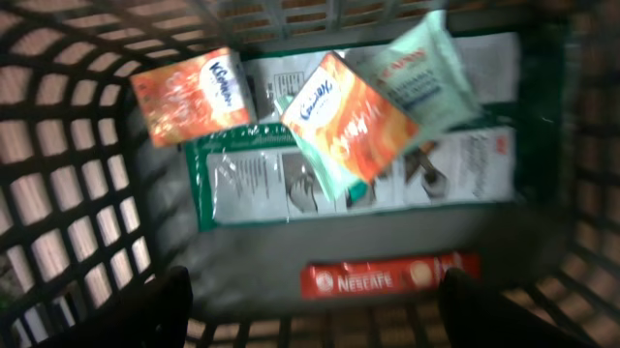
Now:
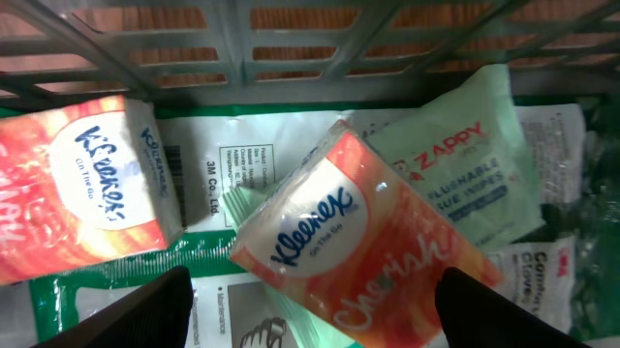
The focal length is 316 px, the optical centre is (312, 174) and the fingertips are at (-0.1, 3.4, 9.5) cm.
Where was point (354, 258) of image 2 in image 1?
[336, 116]
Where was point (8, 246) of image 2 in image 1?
[184, 121]
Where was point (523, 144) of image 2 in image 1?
[455, 60]
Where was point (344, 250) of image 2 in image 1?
[331, 112]
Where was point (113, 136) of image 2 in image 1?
[225, 66]
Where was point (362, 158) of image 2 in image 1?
[336, 65]
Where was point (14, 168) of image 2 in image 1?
[185, 84]
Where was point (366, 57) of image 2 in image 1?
[346, 15]
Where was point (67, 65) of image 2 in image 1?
[200, 35]
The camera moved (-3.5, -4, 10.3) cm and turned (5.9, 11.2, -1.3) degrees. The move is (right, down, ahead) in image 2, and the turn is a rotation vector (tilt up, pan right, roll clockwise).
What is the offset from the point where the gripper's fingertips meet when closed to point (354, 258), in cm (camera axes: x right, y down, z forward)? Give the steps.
Match in image 1: (336, 116)
Lens distortion: small
Corrected for the turn = (336, 116) rotated by (-5.9, -11.2, 1.3) degrees = (275, 149)
Parallax in y = 149 - 258 = -109 px
Pixels from centre = 149 - 174 = -25 px
Depth = (focal length · move down - pixels from centre · move ahead) / parallax = (316 · (-4) - (-25) · 10.3) / (-109) = (-1264 - (-257.5)) / (-109) = -1006.5 / (-109) = 9.2 cm
Right of the camera = (x - centre x) · depth / focal length = (354 - 312) · 9.2 / 316 = 1.2 cm
Down from the camera = (y - centre y) · depth / focal length = (258 - 174) · 9.2 / 316 = 2.4 cm
From the fingertips = (right, down, depth) - fingertips = (1.2, 2.4, 9.2) - (-0.1, 3.4, 9.5) = (1.3, -1.0, -0.3) cm
If I closed now, would that point be between the fingertips? yes
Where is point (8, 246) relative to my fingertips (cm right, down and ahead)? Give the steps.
Match in image 1: (184, 121)
Lens distortion: small
Corrected for the turn = (184, 121) rotated by (-5.9, -11.2, 1.3) degrees = (108, 146)
Parallax in x = 108 - 8 = 100 px
Pixels from centre = 108 - 312 = -204 px
Depth = (focal length · move right - pixels from centre · move ahead) / parallax = (316 · (-3.5) - (-204) · 10.3) / 100 = (-1106 - (-2101.2)) / 100 = 995.2 / 100 = 10.0 cm
Right of the camera ≈ -9.8 cm
Down from the camera ≈ 2.3 cm
From the fingertips = (right, down, depth) - fingertips = (-9.8, 2.3, 10.0) - (-0.1, 3.4, 9.5) = (-9.7, -1.1, 0.5) cm
If I closed now, would that point be between the fingertips? no
